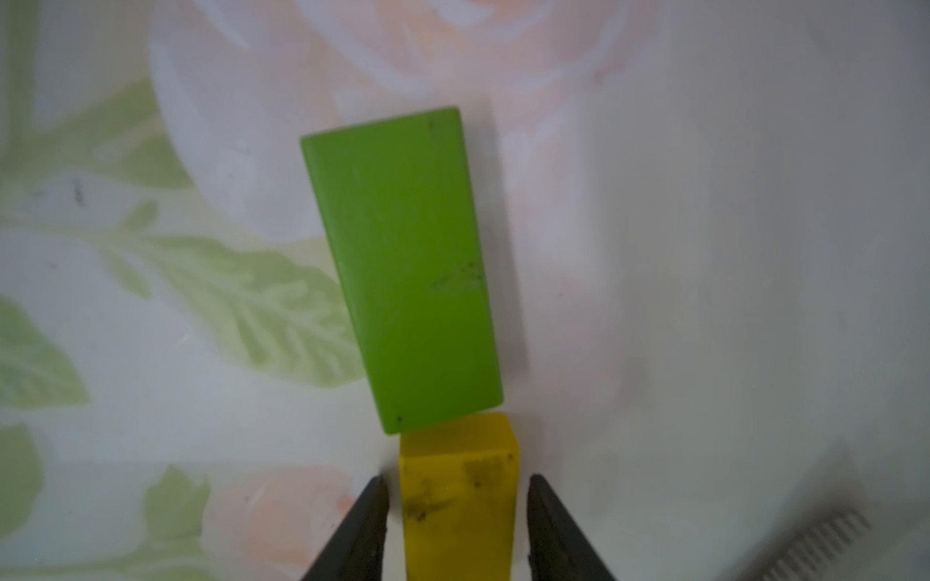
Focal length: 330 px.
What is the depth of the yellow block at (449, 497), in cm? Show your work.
Physical size: about 3.0 cm
Edges: (401, 497), (516, 497)
Apparent size = 516 - 401 = 115 px
Depth = focal length * physical size / apparent size = 330 * 3.0 / 115 = 8.6 cm
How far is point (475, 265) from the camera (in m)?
0.073
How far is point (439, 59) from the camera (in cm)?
7.2
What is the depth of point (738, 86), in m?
0.081
